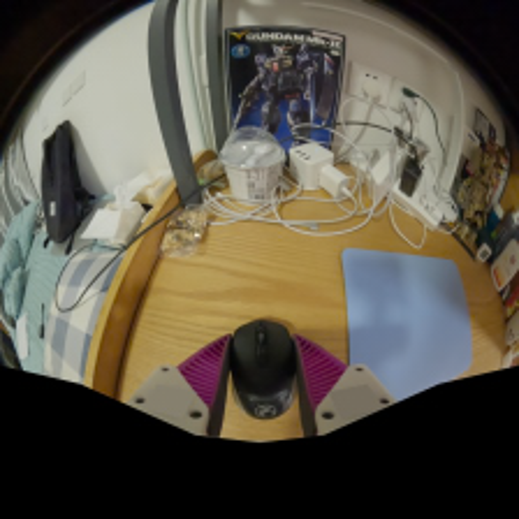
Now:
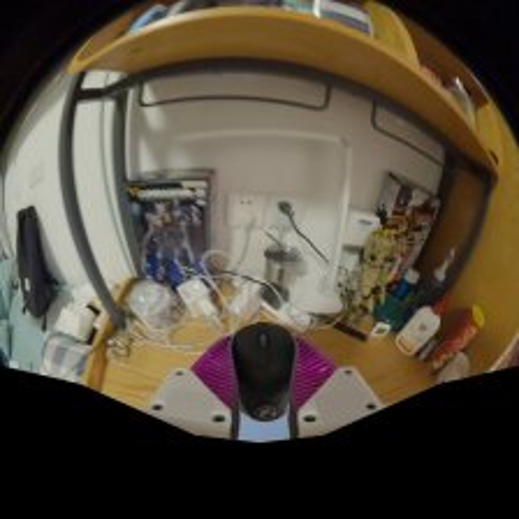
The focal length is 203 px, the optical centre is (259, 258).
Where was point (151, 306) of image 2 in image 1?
[259, 159]
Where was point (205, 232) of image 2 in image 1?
[336, 85]
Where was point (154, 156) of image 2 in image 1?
[257, 20]
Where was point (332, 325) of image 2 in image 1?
[452, 233]
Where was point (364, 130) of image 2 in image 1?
out of view
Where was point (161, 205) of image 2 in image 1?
[281, 47]
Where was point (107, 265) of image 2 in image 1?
hidden
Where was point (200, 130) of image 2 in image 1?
[317, 10]
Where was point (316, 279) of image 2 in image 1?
[429, 182]
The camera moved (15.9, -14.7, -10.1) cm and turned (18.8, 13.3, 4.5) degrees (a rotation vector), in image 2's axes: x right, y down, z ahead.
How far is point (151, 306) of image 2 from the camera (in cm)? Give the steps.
Same point in image 1: (259, 159)
Lens distortion: too large to triangulate
Depth ≈ 37.6 cm
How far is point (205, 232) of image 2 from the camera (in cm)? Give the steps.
Same point in image 1: (336, 85)
Lens distortion: too large to triangulate
Depth ≈ 41.6 cm
